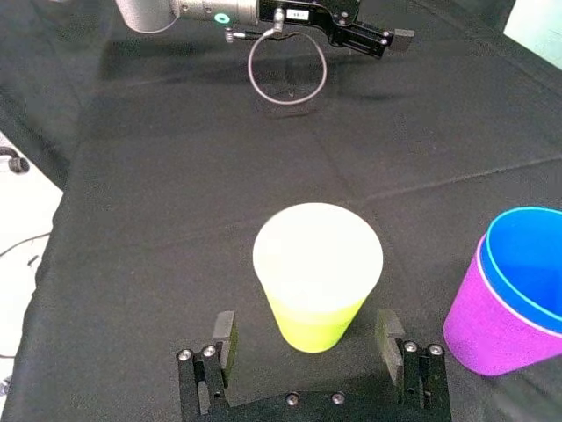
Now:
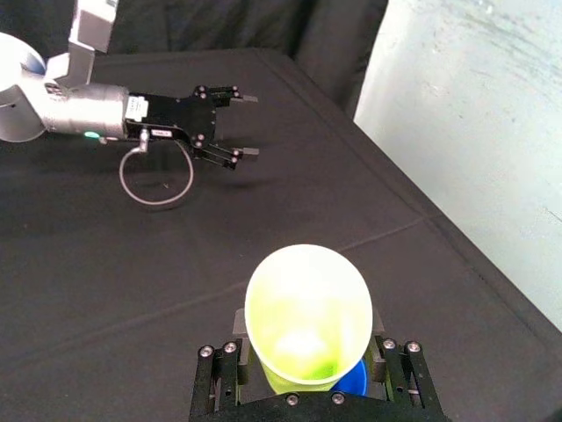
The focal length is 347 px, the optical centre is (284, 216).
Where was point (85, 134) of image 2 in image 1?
[216, 17]
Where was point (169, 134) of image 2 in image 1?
[306, 15]
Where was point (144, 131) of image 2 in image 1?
[279, 10]
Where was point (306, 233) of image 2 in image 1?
[461, 146]
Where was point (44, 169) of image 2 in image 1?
[168, 80]
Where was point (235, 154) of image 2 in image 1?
[385, 35]
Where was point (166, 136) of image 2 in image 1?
[301, 20]
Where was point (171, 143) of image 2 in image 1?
[294, 59]
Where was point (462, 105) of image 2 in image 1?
out of view
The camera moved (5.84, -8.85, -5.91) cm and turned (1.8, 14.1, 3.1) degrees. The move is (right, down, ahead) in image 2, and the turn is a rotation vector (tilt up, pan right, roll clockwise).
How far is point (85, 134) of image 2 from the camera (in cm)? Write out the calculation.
In image 1: (216, 17)
Lens distortion: small
Corrected for the turn = (216, 17) rotated by (-1.8, -14.1, -3.1) degrees = (111, 21)
Parallax in y = 21 - 134 = -113 px
Pixels from centre = 21 - 216 = -195 px
Depth = (focal length × move down - pixels from centre × move ahead) / parallax = (347 × (-8.85) - (-195) × (-5.91)) / (-113) = (-3070.95 - 1152.45) / (-113) = -4223.4 / (-113) = 37.4 cm
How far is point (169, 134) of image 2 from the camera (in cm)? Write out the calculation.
In image 1: (306, 15)
Lens distortion: small
Corrected for the turn = (306, 15) rotated by (-1.8, -14.1, -3.1) degrees = (210, 27)
Parallax in y = 27 - 134 = -107 px
Pixels from centre = 27 - 216 = -189 px
Depth = (focal length × move down - pixels from centre × move ahead) / parallax = (347 × (-8.85) - (-189) × (-5.91)) / (-107) = (-3070.95 - 1116.99) / (-107) = -4187.94 / (-107) = 39.1 cm
